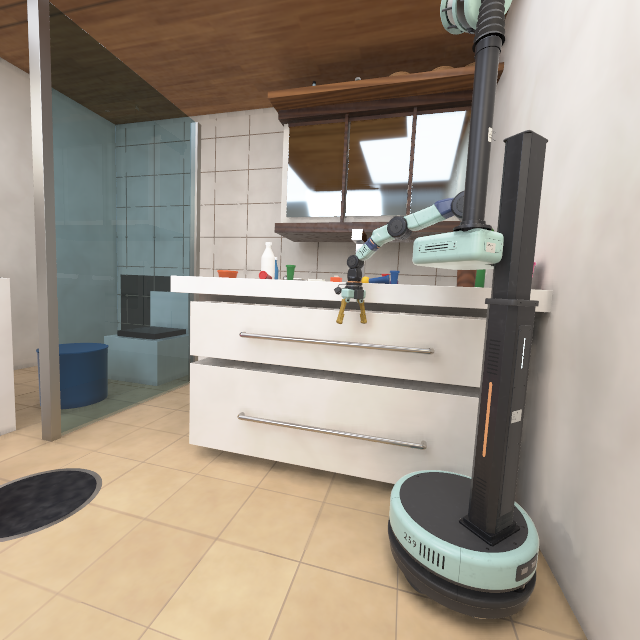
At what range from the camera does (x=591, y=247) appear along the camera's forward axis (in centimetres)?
91.8

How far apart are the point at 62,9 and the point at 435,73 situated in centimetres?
259.1

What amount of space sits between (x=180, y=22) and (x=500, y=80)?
224.6 centimetres

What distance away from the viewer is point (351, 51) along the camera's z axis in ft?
7.977

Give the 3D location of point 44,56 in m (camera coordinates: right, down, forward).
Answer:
(-1.323, -1.265, 1.521)

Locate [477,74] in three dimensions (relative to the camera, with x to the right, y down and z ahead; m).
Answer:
(0.383, -0.597, 0.771)

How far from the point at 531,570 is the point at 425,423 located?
0.518 metres

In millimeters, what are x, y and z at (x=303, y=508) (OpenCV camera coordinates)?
(-65, 745, 1253)

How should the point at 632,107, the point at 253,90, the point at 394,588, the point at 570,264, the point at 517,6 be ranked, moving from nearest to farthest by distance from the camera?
the point at 632,107 → the point at 394,588 → the point at 570,264 → the point at 517,6 → the point at 253,90

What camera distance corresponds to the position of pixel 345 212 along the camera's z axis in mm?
2619

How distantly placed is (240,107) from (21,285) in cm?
271.7

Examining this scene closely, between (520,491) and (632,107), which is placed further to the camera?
(520,491)

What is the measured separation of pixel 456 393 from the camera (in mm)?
1254

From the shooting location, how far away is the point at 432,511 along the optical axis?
0.973 m

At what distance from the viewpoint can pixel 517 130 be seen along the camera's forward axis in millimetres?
1671

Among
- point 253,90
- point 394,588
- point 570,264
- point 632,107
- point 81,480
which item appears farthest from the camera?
point 253,90

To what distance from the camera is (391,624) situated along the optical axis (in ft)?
2.716

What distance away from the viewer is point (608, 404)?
2.609 feet

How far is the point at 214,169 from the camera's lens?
3.448 metres

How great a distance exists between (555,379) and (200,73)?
3.433m

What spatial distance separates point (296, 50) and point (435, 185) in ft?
4.920

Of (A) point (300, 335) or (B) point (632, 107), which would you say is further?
(A) point (300, 335)

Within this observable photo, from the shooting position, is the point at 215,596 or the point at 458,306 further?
the point at 458,306
